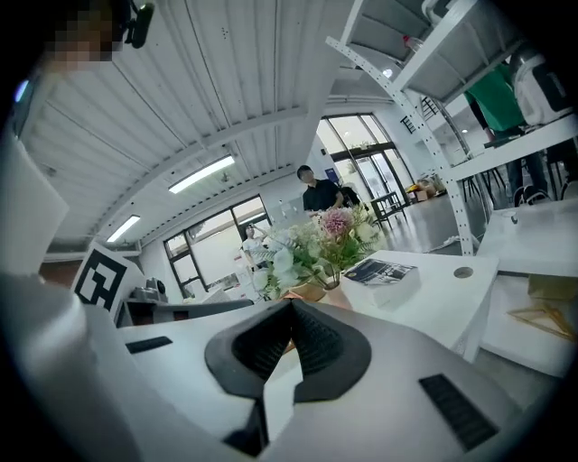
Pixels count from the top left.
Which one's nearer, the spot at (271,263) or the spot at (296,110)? Should be the spot at (271,263).
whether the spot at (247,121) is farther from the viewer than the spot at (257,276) yep
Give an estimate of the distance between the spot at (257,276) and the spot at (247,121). Just about 228.6 cm.
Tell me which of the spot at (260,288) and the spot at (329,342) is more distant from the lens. The spot at (260,288) is farther.
